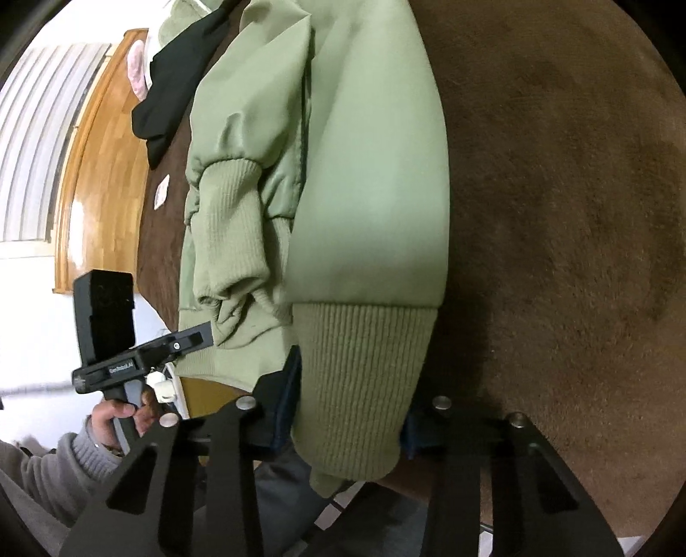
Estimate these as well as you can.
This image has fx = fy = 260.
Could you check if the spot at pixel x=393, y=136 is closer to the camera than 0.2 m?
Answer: yes
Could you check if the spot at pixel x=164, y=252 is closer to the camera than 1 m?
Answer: yes
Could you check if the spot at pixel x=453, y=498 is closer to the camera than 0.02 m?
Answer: no
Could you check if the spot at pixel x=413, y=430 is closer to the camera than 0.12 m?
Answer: yes
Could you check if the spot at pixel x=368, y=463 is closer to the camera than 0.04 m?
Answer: no
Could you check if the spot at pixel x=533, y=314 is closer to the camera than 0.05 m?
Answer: no
